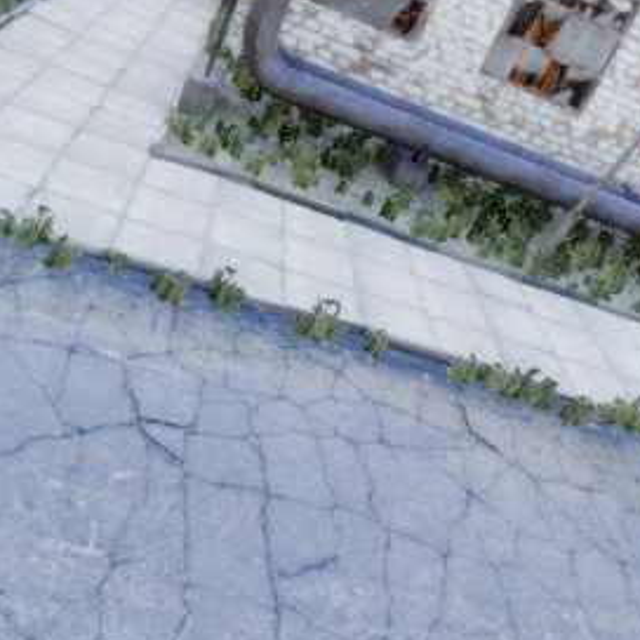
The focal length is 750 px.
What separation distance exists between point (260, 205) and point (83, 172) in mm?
2424

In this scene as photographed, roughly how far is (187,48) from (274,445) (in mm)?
11266

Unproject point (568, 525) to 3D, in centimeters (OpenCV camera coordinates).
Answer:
(242, 193, 754)

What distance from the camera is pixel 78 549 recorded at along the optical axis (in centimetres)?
538

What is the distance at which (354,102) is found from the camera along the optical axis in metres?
12.5

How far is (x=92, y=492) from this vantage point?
5.77 meters

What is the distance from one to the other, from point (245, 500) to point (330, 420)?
1438mm

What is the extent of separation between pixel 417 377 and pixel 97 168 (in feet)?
15.9

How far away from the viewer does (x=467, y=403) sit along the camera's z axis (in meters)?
8.47

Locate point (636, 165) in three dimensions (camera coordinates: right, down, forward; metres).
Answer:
(8.00, -3.92, 18.10)

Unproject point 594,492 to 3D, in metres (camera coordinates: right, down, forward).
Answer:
(2.91, 1.76, 8.14)

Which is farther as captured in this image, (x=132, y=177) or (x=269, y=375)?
(x=132, y=177)

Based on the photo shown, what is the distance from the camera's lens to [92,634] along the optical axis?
4982mm

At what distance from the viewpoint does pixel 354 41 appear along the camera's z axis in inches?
635

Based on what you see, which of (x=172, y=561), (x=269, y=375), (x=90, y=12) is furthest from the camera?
(x=90, y=12)

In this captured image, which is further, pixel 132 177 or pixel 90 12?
pixel 90 12

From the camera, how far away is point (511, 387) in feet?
29.0

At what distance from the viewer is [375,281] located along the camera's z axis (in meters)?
10.1

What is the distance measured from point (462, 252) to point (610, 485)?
4525 mm

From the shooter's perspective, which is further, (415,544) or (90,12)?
(90,12)

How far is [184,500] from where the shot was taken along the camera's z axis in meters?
6.03

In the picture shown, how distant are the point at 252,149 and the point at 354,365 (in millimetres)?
5361

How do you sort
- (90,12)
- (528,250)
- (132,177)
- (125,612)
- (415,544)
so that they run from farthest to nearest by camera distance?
1. (90,12)
2. (528,250)
3. (132,177)
4. (415,544)
5. (125,612)
